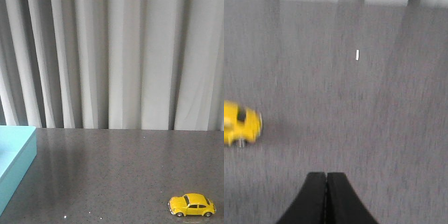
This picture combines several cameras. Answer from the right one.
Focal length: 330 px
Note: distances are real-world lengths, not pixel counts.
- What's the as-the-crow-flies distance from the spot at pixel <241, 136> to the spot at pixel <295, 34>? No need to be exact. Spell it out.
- Twenty-seven centimetres.
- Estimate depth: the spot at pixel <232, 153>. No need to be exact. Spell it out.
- Thirty-nine centimetres.
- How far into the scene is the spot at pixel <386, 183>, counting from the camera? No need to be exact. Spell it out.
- Thirty-nine centimetres.
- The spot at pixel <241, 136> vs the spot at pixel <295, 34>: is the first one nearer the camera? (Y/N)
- Y.
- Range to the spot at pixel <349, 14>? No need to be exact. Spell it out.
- Sixty-seven centimetres.
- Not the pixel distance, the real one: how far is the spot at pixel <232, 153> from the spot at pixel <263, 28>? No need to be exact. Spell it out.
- Twenty-nine centimetres.
